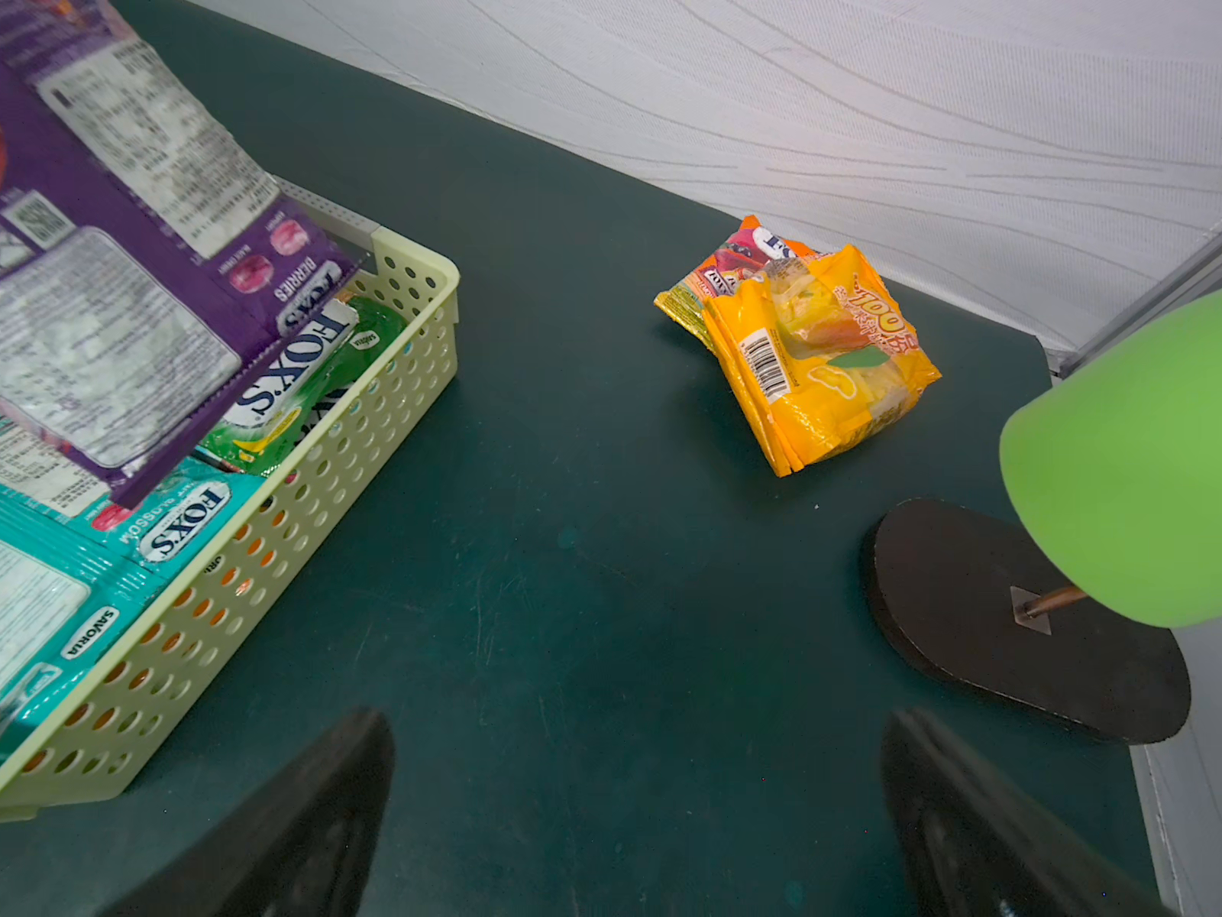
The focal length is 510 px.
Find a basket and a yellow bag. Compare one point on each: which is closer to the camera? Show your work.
Basket: at (105, 730), depth ≈ 20.3 cm
Yellow bag: at (828, 367), depth ≈ 37.1 cm
Comparison: 20.3 < 37.1
Closer to the camera: basket
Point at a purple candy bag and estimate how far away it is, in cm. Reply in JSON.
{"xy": [115, 272], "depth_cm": 19.7}
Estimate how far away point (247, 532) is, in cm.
23.6
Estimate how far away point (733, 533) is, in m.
0.36
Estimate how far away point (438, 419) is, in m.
0.36
